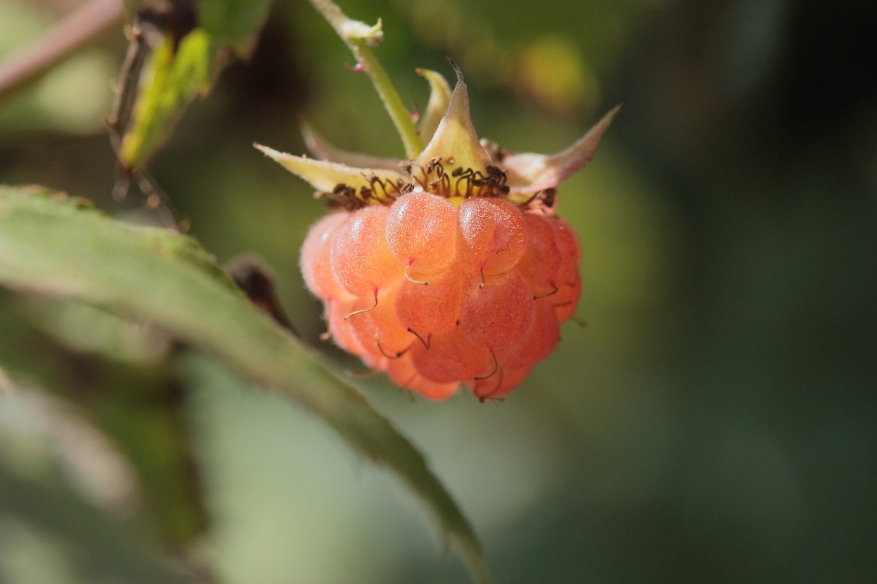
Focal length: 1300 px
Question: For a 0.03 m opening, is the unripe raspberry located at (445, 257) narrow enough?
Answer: Yes.

